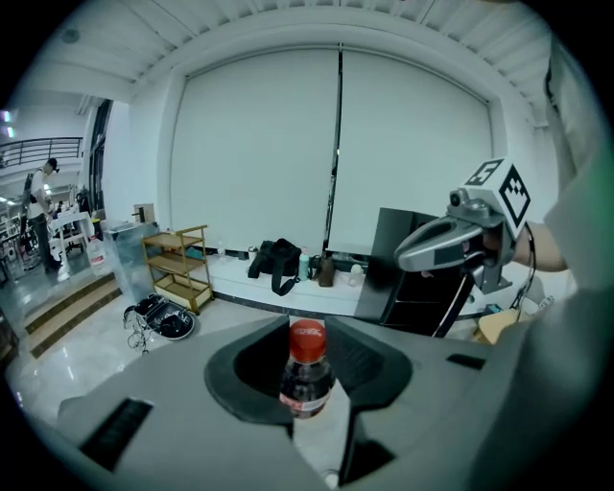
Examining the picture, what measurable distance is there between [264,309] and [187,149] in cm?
189.8

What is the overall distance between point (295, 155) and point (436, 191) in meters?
1.284

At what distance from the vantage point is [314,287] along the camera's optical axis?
3.893ft

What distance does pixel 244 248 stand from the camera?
139.5 centimetres

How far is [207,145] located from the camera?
110.6cm

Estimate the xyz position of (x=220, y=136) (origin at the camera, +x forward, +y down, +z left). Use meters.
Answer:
(1.075, -1.046, 0.827)

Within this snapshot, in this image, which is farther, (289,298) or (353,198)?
(289,298)

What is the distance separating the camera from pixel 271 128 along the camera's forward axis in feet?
3.376

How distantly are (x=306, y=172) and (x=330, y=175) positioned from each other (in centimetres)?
19.9

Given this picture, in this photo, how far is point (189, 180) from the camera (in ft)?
4.041

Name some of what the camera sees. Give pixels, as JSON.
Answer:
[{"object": "soda bottle", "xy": [308, 380]}]

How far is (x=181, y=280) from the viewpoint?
1416mm

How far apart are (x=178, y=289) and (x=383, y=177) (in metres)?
2.383

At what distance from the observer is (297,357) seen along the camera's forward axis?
9.3 centimetres

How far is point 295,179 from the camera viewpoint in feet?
3.770

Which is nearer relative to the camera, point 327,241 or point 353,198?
point 353,198

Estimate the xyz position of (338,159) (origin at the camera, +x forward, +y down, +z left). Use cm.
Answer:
(105.2, -69.1, -25.2)
